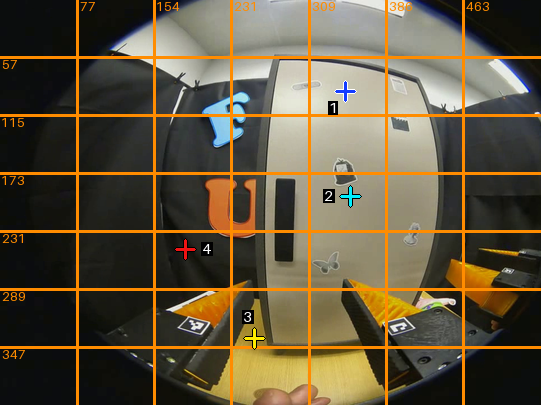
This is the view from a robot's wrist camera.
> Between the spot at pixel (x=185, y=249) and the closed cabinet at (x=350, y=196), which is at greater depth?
spot at pixel (x=185, y=249)
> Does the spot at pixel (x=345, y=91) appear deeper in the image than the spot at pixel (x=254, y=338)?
nope
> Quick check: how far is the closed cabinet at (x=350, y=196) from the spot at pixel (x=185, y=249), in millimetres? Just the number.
815
